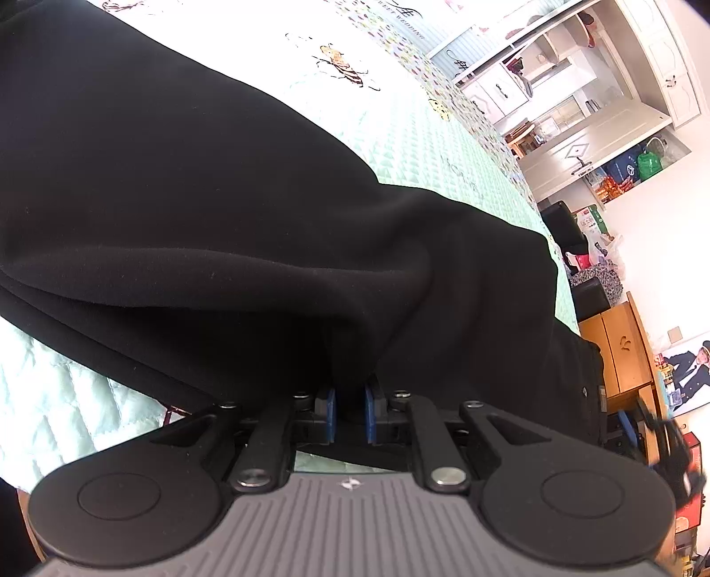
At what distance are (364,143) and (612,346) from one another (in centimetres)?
138.5

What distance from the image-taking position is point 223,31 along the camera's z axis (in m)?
0.25

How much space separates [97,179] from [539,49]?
290.9cm

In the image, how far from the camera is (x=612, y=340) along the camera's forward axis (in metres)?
1.08

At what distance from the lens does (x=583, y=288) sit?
3.948 ft

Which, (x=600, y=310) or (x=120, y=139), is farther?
(x=600, y=310)

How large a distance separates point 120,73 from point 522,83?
258.4 cm

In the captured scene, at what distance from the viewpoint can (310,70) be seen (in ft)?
1.08

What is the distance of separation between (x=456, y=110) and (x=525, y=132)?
3882 mm

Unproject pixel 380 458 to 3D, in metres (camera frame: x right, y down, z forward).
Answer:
(0.016, 0.078, 0.149)

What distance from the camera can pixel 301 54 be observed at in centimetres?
33.4

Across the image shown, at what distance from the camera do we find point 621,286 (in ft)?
4.94

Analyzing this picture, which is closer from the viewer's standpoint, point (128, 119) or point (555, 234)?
point (128, 119)

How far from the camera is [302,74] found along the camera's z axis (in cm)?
31.0

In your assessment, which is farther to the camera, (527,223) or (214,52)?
(527,223)

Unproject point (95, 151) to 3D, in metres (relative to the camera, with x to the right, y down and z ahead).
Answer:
(-0.130, -0.077, 0.120)

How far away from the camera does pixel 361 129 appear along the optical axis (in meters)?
0.34

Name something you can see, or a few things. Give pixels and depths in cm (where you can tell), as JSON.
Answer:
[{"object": "black garment", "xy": [200, 200]}, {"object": "mint quilted bedspread", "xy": [448, 147], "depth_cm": 55.5}]
